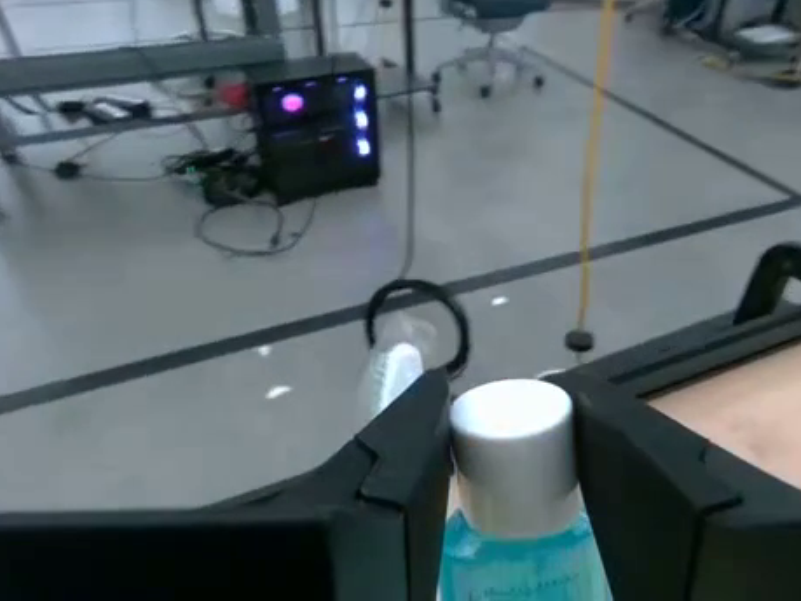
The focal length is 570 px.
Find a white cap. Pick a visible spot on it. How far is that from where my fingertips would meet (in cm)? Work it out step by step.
Where the fingertips would meet: at (510, 391), depth: about 11.0 cm
White cap: at (510, 416), depth: about 9.8 cm
Ahead = object depth - fingertip depth = 9.8 - 11.0 = -1.2 cm
Right of the fingertips: about -0.1 cm
Down from the fingertips: about 0.3 cm
Distance = sqrt(ahead^2 + right^2 + down^2) = sqrt((-1.2)^2 + (-0.1)^2 + 0.3^2) = 1.2 cm
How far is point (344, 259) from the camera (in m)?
1.937
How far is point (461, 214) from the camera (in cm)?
218.2
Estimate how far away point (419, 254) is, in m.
1.962
